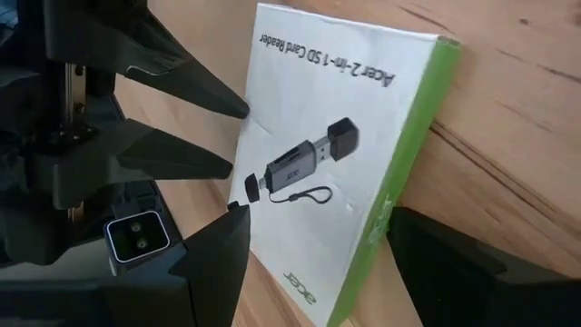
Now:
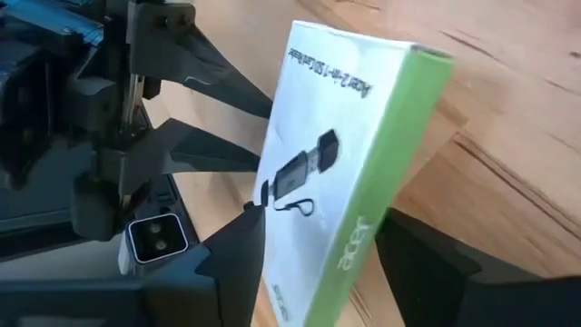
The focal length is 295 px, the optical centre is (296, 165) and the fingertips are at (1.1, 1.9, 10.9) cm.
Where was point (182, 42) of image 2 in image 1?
[123, 26]
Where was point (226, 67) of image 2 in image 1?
[181, 56]
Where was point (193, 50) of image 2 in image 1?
[139, 36]
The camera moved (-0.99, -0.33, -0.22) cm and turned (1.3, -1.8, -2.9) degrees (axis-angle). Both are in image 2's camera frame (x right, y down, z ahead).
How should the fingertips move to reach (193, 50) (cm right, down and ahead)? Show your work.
Match in image 1: (139, 36)
Lens distortion: too large to triangulate
Depth by eye ≈ 14.0 cm
Right of the camera = (x - centre x) · depth / focal length = (193 - 296) · 14.0 / 295 = -4.9 cm
Down from the camera = (y - centre y) · depth / focal length = (50 - 165) · 14.0 / 295 = -5.5 cm
From the fingertips = (right, down, depth) - fingertips = (-4.9, -5.5, 14.0) - (1.1, 1.9, 10.9) = (-6.0, -7.4, 3.1) cm
Between the fingers? no
